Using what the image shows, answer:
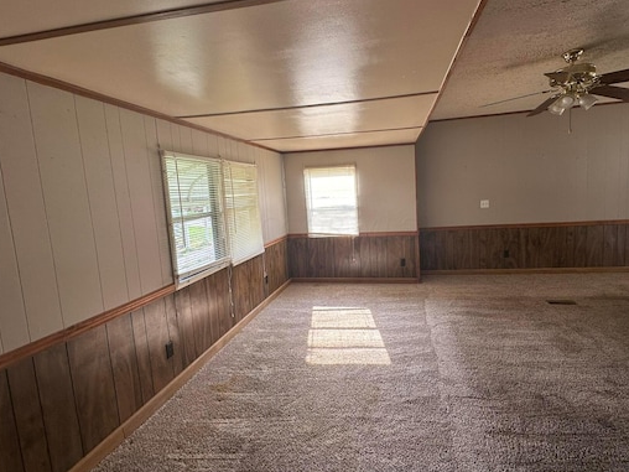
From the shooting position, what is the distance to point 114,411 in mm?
2166

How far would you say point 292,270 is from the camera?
5404 mm

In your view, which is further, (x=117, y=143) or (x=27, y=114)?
(x=117, y=143)

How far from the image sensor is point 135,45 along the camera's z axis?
146 centimetres

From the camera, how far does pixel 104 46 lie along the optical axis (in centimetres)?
146

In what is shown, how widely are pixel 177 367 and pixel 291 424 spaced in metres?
1.09

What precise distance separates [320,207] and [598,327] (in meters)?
3.57

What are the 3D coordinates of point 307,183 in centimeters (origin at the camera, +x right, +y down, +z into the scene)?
(-8, -79, 511)

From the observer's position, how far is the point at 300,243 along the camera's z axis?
5.31 metres

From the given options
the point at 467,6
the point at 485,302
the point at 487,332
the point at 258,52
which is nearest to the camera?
the point at 467,6

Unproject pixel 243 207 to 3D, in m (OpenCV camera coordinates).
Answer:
(-0.78, -0.32, 3.86)

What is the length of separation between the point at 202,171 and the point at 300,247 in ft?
8.06

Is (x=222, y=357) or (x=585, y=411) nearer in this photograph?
(x=585, y=411)

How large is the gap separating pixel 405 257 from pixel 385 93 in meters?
3.10

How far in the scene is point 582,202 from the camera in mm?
4693

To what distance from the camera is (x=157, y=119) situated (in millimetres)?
2605

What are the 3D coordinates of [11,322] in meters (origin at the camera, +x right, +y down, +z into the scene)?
(-1.37, 0.39, 1.66)

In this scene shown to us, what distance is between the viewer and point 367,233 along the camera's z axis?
504cm

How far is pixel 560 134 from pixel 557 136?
0.05 m

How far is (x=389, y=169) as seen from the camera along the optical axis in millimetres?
4836

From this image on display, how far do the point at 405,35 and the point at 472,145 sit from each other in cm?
405

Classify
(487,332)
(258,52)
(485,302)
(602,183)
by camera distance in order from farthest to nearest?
(602,183) → (485,302) → (487,332) → (258,52)

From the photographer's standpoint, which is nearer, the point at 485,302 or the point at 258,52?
the point at 258,52
